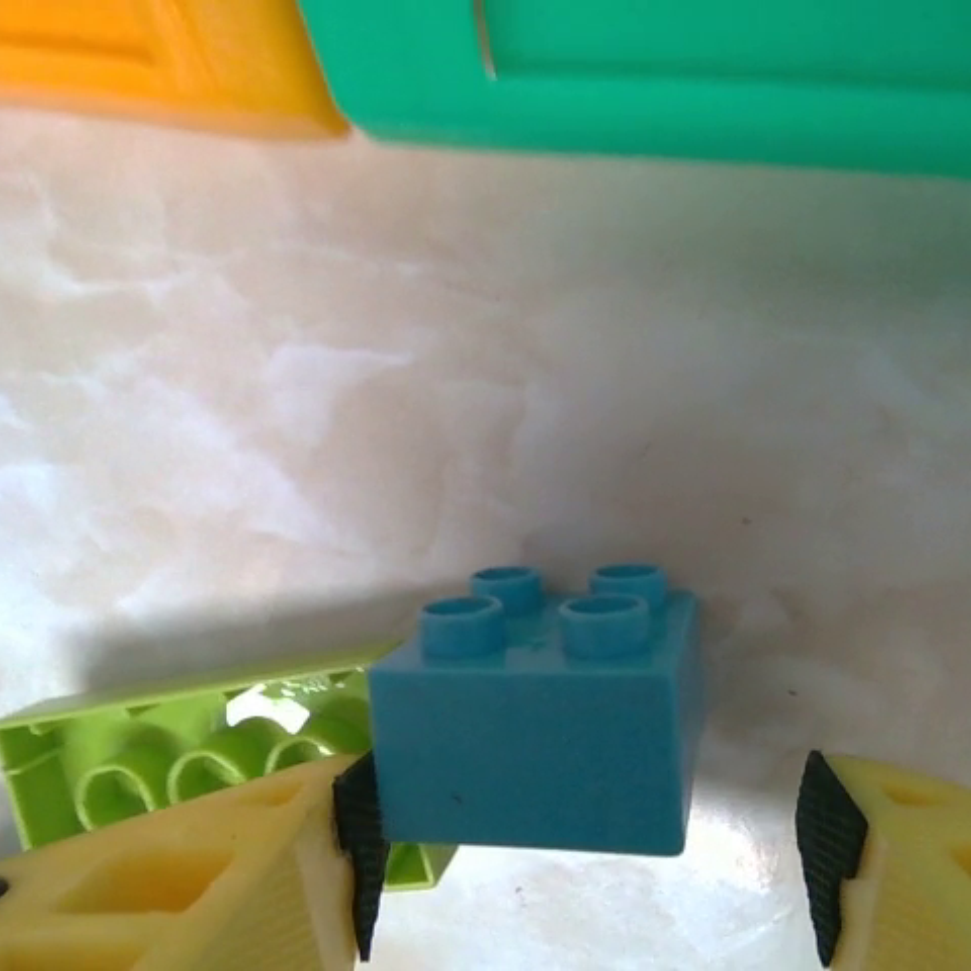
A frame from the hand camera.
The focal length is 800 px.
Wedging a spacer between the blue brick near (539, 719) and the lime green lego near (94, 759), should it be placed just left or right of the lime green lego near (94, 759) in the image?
Right.
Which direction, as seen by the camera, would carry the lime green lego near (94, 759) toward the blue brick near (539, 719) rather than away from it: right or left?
Right.
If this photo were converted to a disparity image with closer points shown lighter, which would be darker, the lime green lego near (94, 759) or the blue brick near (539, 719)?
The lime green lego.
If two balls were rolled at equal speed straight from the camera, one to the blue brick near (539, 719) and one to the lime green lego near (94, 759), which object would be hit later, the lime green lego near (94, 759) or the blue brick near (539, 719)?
The lime green lego.
